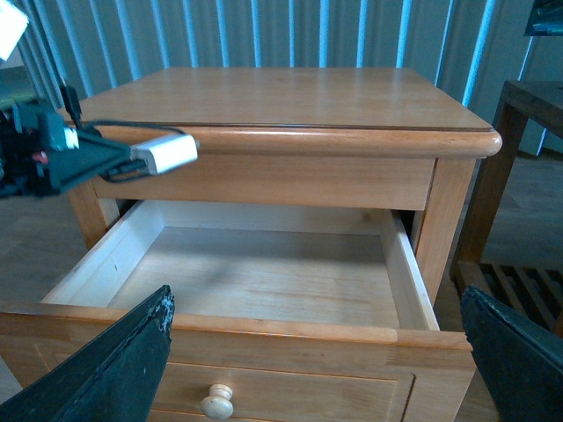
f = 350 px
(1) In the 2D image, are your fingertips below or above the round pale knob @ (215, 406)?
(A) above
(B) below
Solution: A
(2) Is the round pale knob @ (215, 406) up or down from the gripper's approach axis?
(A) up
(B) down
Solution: B
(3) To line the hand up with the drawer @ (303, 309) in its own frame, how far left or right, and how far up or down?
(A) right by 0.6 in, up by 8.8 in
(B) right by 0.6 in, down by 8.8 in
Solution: B
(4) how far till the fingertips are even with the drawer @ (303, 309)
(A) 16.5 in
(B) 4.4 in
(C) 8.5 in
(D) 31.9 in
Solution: C
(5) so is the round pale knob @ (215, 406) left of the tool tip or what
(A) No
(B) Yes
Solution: B
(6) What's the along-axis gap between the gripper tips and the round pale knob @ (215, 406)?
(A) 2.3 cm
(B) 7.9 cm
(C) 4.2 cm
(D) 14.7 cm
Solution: B
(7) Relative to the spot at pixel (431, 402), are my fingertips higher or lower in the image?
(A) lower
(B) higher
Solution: B
